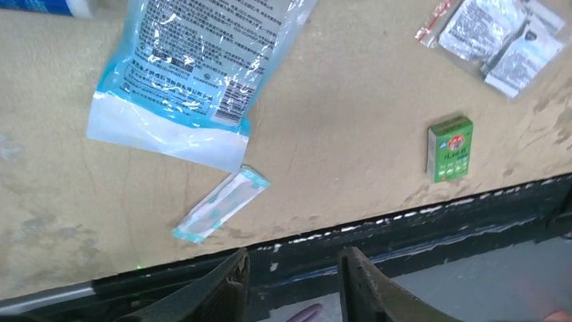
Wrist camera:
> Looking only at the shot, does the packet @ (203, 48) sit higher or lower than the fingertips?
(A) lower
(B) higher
B
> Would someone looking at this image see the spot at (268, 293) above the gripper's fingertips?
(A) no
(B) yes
A
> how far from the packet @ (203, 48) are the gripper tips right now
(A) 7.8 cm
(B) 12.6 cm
B
